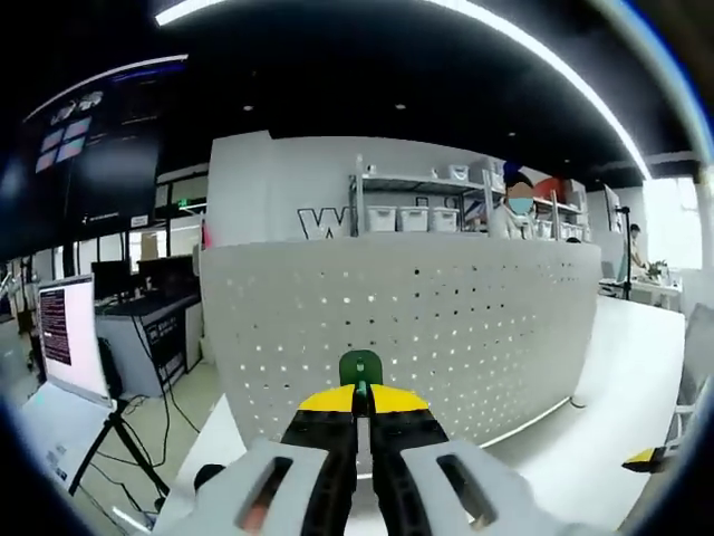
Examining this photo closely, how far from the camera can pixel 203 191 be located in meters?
2.841

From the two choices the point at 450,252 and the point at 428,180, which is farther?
the point at 428,180

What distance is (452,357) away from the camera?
272mm

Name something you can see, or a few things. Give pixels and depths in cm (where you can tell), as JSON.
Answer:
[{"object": "green hook", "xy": [360, 366], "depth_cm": 12.6}, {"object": "white pegboard", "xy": [446, 324], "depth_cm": 26.6}, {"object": "monitor", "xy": [67, 335]}]

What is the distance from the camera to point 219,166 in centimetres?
232.4

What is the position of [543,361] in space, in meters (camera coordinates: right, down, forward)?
(0.328, 0.153, 0.304)

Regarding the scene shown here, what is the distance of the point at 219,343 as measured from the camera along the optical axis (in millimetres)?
236

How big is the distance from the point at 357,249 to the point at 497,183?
2.806m

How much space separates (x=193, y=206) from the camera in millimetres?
2820

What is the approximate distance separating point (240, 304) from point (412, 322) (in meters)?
0.193

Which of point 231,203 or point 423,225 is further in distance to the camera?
point 231,203

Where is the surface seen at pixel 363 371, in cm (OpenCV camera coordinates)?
(0.2, 5.4, 12.5)

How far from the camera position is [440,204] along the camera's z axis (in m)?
2.900

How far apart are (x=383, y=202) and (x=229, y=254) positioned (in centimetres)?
268.2

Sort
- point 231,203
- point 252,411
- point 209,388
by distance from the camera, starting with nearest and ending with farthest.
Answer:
point 252,411 → point 209,388 → point 231,203

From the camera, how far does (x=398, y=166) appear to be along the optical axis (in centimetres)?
276.5

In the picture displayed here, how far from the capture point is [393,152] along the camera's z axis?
8.971 ft

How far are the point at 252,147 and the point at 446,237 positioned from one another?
2.990 m
